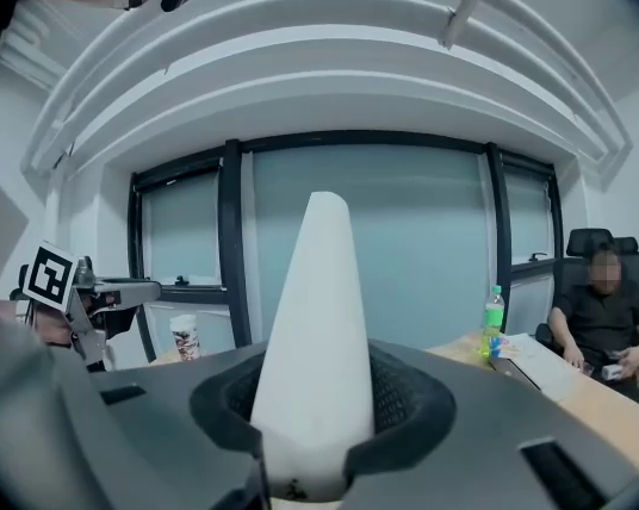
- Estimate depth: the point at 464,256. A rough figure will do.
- 92 centimeters
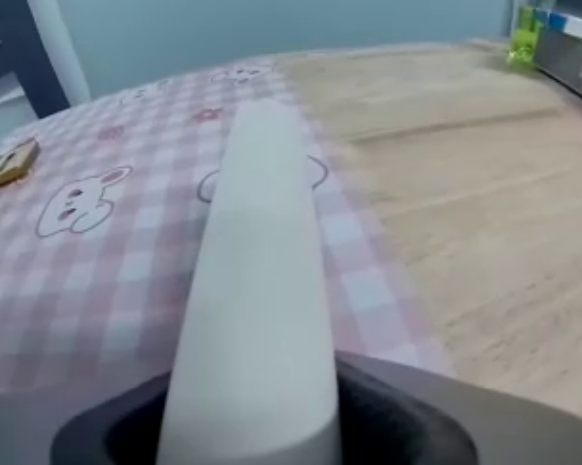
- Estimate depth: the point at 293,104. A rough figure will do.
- 28 centimeters
